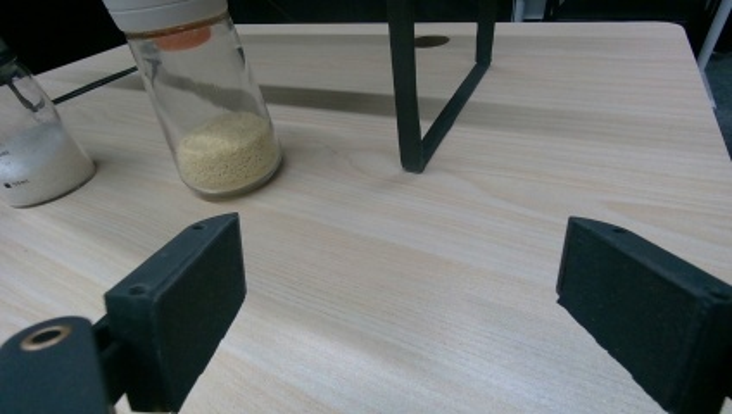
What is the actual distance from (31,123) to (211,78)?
105 millimetres

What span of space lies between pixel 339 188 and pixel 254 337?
0.076m

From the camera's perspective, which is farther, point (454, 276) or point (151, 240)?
point (151, 240)

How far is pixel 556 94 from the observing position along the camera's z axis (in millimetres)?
216

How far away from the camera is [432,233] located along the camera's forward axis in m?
0.137

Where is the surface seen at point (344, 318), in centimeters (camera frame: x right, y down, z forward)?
(-0.6, 3.3, 11.2)

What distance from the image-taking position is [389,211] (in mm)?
150

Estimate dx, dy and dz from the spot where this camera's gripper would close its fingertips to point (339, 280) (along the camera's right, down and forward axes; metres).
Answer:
(-0.017, 0.018, 0.012)

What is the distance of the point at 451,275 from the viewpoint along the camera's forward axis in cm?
12.0

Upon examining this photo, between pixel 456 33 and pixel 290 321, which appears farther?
pixel 456 33

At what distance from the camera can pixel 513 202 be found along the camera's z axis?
0.473 feet

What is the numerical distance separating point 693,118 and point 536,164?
3.37 inches

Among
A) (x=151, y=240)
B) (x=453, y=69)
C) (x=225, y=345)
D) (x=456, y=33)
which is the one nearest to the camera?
(x=225, y=345)

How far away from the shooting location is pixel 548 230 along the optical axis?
13.0 cm

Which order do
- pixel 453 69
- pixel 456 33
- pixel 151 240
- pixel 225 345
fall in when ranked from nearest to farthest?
pixel 225 345
pixel 151 240
pixel 453 69
pixel 456 33

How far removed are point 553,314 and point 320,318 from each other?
67mm

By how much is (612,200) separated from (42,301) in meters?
0.210

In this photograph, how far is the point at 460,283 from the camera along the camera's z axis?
0.117 m

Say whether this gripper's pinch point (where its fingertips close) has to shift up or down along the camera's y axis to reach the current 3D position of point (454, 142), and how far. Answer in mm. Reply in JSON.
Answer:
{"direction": "up", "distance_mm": 38}

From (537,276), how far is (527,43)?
0.798 feet

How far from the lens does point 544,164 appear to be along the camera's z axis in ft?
0.529

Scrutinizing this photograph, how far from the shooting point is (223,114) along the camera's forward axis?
15.2 cm

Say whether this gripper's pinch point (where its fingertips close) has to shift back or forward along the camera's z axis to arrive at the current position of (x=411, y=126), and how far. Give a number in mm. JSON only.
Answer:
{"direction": "forward", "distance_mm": 41}

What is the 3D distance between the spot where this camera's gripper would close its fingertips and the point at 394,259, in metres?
0.020

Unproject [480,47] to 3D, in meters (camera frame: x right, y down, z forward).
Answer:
(0.079, -0.109, 0.256)

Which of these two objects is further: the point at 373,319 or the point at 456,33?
the point at 456,33

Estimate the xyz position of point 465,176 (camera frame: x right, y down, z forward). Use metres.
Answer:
(0.043, -0.013, 0.162)
